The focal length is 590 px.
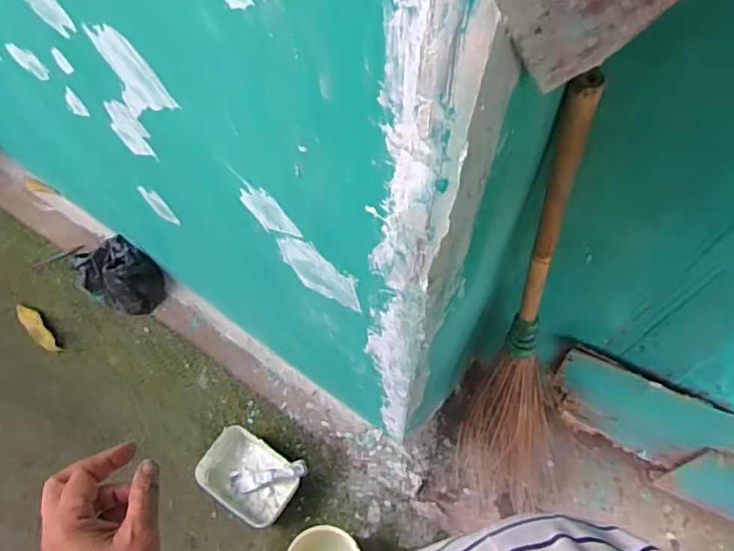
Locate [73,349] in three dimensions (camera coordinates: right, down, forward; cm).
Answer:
(-74.6, 19.0, 151.0)

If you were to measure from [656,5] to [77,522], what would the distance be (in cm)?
49.7

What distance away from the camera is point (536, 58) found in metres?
0.352

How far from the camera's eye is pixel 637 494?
4.539 ft

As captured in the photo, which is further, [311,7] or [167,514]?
[167,514]

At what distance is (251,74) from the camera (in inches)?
19.53

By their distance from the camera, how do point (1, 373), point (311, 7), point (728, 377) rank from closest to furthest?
point (311, 7) < point (728, 377) < point (1, 373)

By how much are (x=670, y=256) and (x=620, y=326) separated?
0.235m

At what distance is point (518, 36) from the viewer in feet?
1.030

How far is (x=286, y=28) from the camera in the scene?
1.343ft

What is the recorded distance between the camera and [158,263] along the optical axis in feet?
4.989

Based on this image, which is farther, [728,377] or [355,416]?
[355,416]

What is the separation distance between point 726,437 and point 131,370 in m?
1.317

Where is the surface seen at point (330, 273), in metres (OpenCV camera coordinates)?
(-0.046, -0.002, 0.749)

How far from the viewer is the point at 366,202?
528 mm

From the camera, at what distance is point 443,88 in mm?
349

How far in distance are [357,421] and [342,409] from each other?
0.045 meters

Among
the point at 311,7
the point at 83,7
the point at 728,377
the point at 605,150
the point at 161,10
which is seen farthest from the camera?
the point at 728,377

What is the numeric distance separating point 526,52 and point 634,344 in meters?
0.801

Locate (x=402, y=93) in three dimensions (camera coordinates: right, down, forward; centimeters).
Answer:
(2.3, -11.5, 37.7)

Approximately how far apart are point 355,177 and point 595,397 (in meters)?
0.937

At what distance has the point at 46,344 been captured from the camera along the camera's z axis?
4.933ft

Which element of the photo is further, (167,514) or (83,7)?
(167,514)
